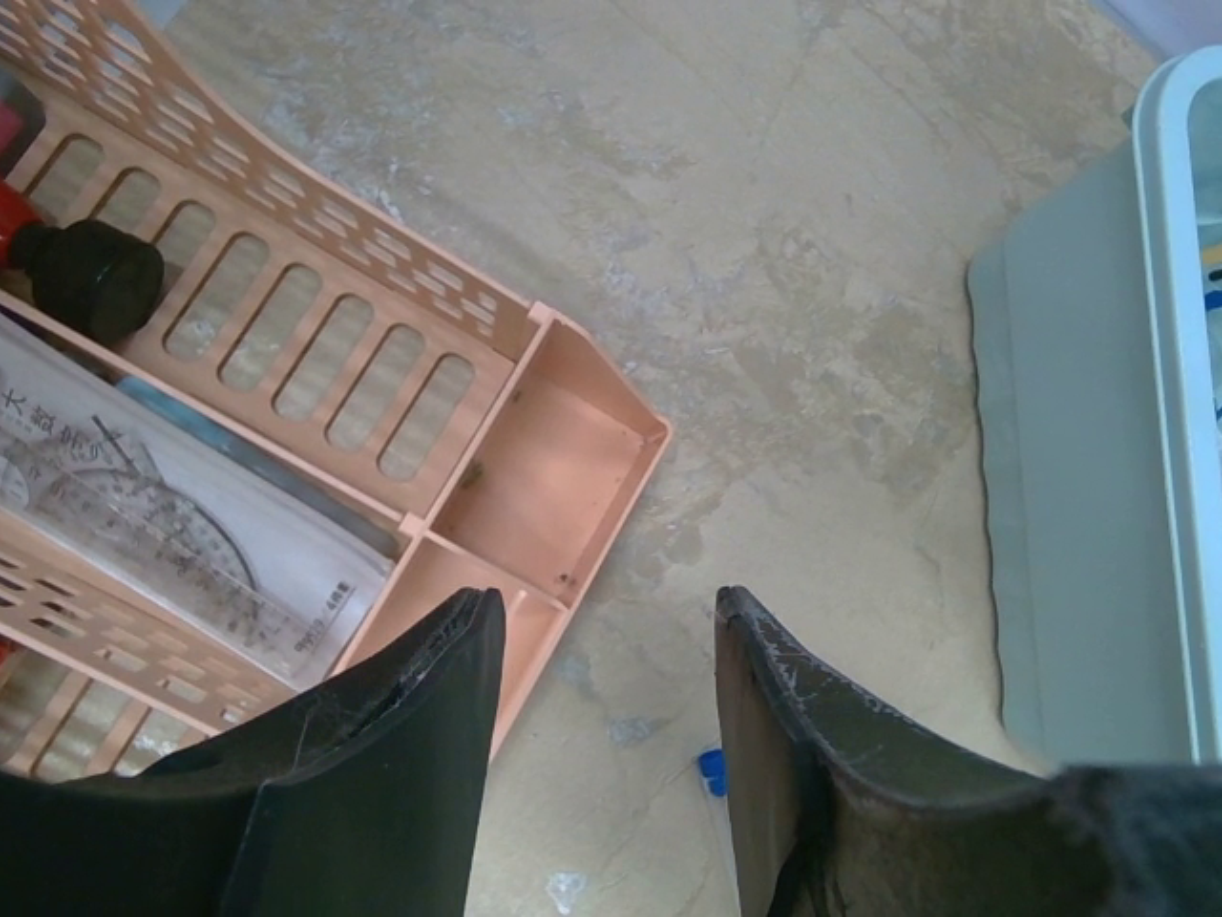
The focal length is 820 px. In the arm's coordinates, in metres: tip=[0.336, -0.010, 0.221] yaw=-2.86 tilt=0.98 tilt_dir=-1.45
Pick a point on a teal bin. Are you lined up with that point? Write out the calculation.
Teal bin: pixel (1165, 381)
Spot straight below the gripper: (517, 585)
Offset right in the picture ≈ 0.197 m
Offset up in the picture ≈ 0.068 m
Picture right, in the arm's axes = (cos(yaw), sin(yaw)) = (cos(-2.86), sin(-2.86)) = (-0.961, -0.278)
Picture up, in the arm's axes = (-sin(yaw), cos(yaw)) = (0.278, -0.961)
Move = offset right · picture right + offset up · picture up = 0.197 · (-0.961, -0.278) + 0.068 · (0.278, -0.961) = (-0.170, -0.120) m
Goal = tip + move = (0.336, -0.010) + (-0.170, -0.120) = (0.166, -0.130) m
Length of the move = √((-0.170)² + (-0.120)²) = 0.208 m
Lined up (within 0.02 m)? 0.208 ≥ 0.02, so no
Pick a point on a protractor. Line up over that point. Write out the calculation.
Protractor: pixel (115, 507)
Spot straight below the gripper: (517, 585)
Offset right in the picture ≈ -0.146 m
Offset up in the picture ≈ 0.029 m
Picture right, in the arm's axes = (cos(yaw), sin(yaw)) = (cos(-2.86), sin(-2.86)) = (-0.961, -0.278)
Picture up, in the arm's axes = (-sin(yaw), cos(yaw)) = (0.278, -0.961)
Move = offset right · picture right + offset up · picture up = -0.146 · (-0.961, -0.278) + 0.029 · (0.278, -0.961) = (0.148, 0.013) m
Goal = tip + move = (0.336, -0.010) + (0.148, 0.013) = (0.484, 0.003) m
Length of the move = √(0.148² + 0.013²) = 0.149 m
Already lined up (within 0.02 m)? 0.149 ≥ 0.02, so no
